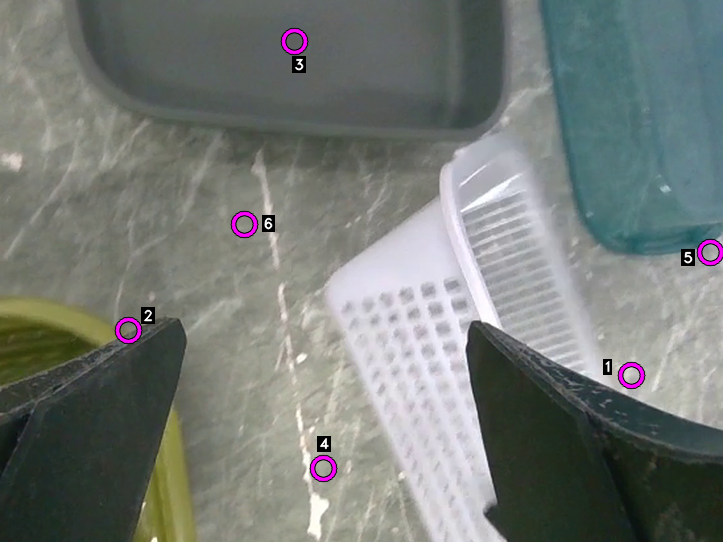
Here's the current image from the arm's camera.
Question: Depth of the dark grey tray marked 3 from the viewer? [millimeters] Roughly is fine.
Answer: Roughly 446 mm.

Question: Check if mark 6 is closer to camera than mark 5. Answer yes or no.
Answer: yes

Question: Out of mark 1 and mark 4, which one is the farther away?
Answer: mark 1

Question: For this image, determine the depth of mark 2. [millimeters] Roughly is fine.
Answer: It's roughly 379 mm from the lens.

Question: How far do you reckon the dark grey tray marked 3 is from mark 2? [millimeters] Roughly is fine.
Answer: approx 279 mm

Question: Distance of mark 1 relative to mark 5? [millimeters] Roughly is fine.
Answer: That's roughly 202 mm.

